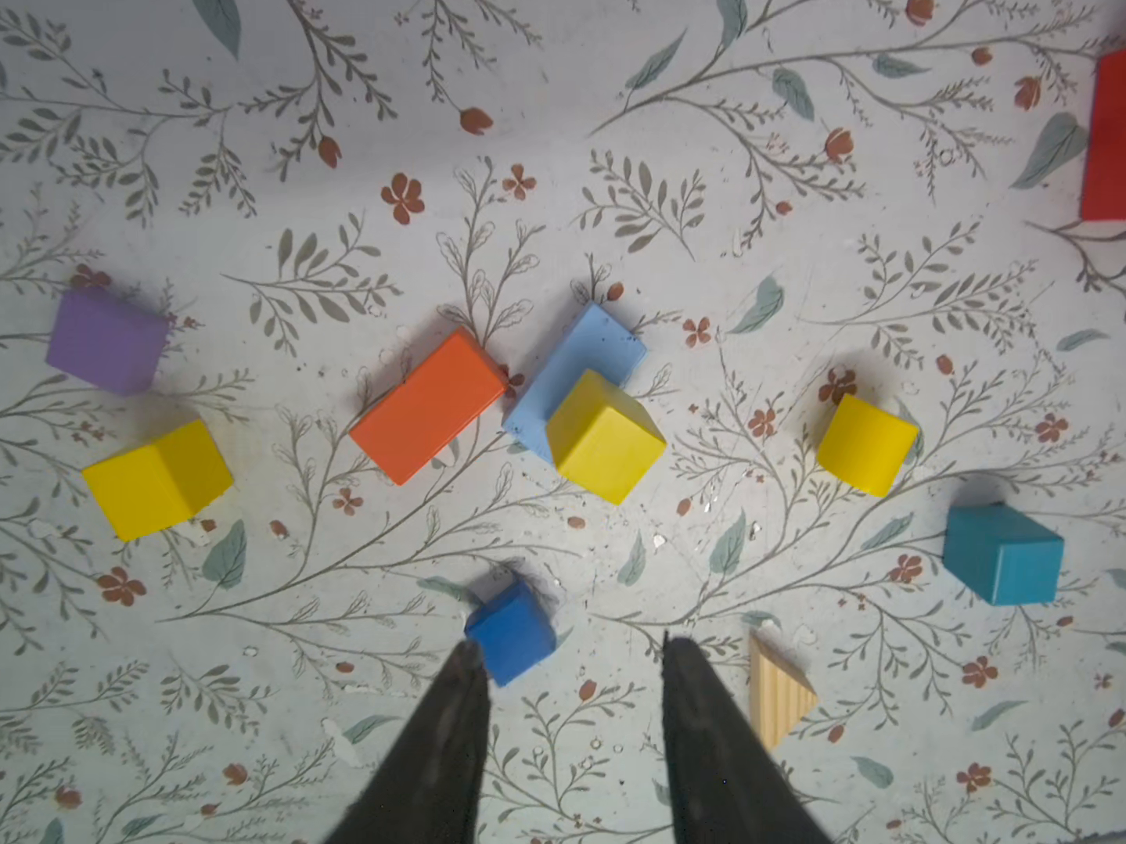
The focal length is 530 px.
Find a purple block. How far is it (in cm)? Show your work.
Location: (106, 350)
Opposite edges: (91, 382), (122, 300)
Size in pixels = √((122 − 91)² + (382 − 300)²) = 88 px
True size ≈ 3.2 cm
Depth = focal length × true size ÷ size in pixels = 530 × 3.2 ÷ 88 = 19.3 cm
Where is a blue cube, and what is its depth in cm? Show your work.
Location: (1003, 552)
Opposite edges: (996, 604), (1009, 507)
Size in pixels = √((1009 − 996)² + (604 − 507)²) = 98 px
True size ≈ 4.2 cm
Depth = focal length × true size ÷ size in pixels = 530 × 4.2 ÷ 98 = 22.7 cm
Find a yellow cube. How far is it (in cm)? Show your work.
Location: (158, 483)
Opposite edges: (144, 446), (177, 523)
Size in pixels = √((177 − 144)² + (523 − 446)²) = 84 px
True size ≈ 3.0 cm
Depth = focal length × true size ÷ size in pixels = 530 × 3.0 ÷ 84 = 18.9 cm
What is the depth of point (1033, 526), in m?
0.231
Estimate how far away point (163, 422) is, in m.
0.221
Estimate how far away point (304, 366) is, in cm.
21.9
